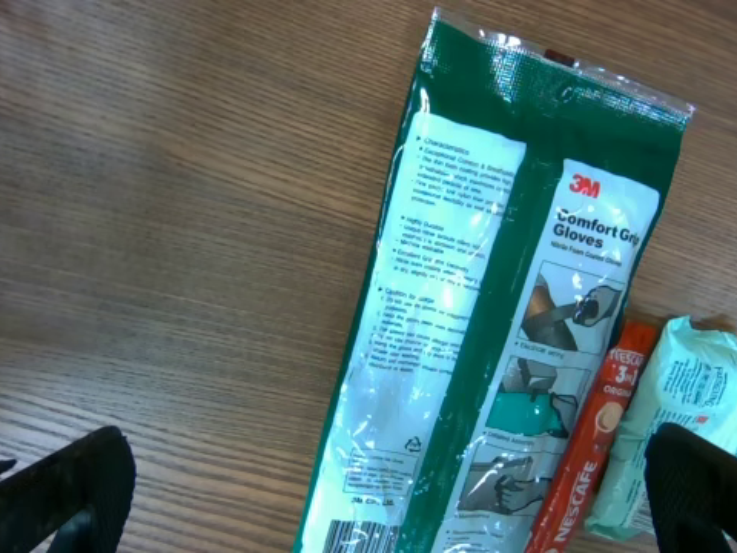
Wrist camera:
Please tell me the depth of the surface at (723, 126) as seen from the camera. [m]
The depth is 0.244 m.
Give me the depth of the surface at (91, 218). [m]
The surface at (91, 218) sits about 0.227 m away.
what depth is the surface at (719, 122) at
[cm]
24.3 cm, roughly.
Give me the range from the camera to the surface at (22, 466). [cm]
Roughly 24.4 cm.
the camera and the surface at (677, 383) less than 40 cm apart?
yes
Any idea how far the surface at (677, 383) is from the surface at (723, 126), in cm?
About 13.3 cm, straight-line.
